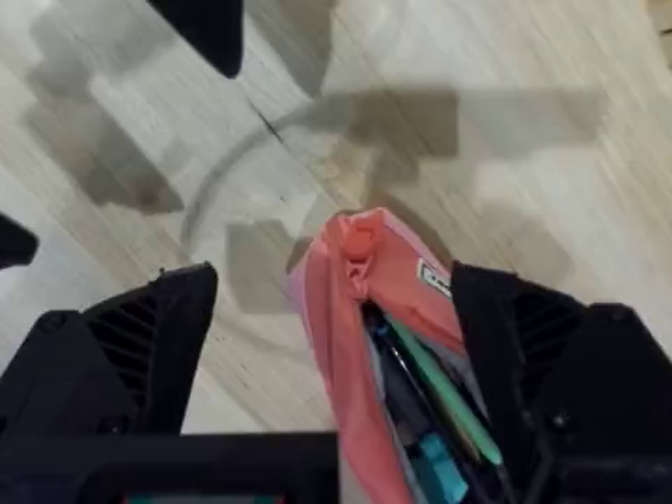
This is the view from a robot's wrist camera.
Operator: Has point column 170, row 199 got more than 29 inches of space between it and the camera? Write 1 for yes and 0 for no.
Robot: 0
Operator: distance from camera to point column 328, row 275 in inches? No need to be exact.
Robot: 10
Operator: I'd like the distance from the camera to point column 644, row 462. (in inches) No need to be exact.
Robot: 4
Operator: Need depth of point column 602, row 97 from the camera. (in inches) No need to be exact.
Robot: 11
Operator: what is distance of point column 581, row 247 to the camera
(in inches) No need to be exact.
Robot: 12
